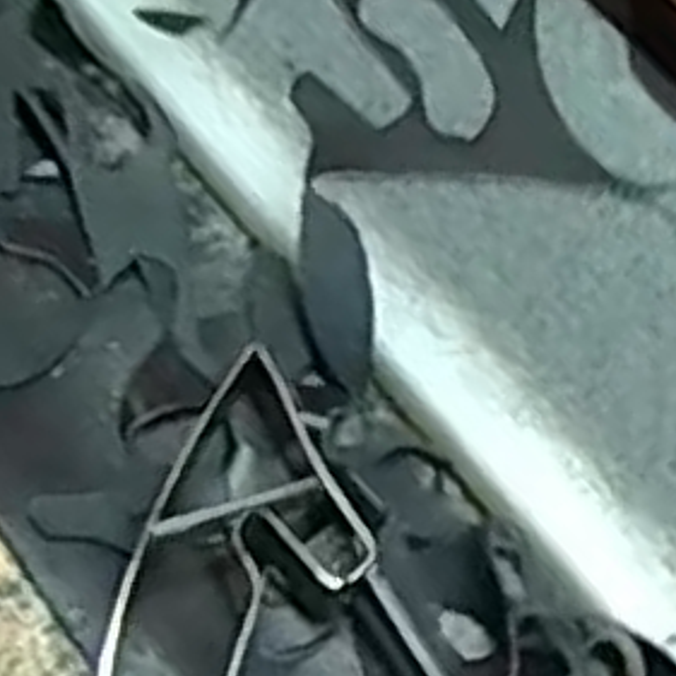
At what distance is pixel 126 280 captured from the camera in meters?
0.59

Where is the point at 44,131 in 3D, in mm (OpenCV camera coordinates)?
(-113, -80, 609)

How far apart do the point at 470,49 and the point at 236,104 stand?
0.310 ft

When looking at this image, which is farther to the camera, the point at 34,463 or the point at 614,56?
the point at 614,56

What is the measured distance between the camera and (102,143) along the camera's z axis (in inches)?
24.07

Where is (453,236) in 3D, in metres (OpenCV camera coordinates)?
(0.043, -0.037, 0.566)

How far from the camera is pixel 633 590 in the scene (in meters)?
0.50

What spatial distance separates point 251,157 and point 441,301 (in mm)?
93

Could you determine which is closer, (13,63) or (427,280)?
(427,280)

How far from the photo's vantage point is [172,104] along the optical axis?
0.59 m

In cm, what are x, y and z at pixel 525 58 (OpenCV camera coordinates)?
(7.4, -10.9, 60.1)

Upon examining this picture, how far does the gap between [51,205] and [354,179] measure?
0.12 meters

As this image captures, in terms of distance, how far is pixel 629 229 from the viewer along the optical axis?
566mm

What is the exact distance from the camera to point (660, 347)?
54.4 centimetres

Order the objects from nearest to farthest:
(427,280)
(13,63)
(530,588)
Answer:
(530,588) → (427,280) → (13,63)

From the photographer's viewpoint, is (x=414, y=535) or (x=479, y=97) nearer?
(x=414, y=535)

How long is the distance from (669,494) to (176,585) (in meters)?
0.17

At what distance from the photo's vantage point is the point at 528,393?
0.54 metres

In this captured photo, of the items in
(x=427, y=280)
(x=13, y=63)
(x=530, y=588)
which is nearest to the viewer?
(x=530, y=588)

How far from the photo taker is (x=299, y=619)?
1.743ft

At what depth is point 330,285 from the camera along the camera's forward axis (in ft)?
1.84

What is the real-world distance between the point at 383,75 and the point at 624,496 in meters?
0.19

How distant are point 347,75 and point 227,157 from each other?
0.06 m
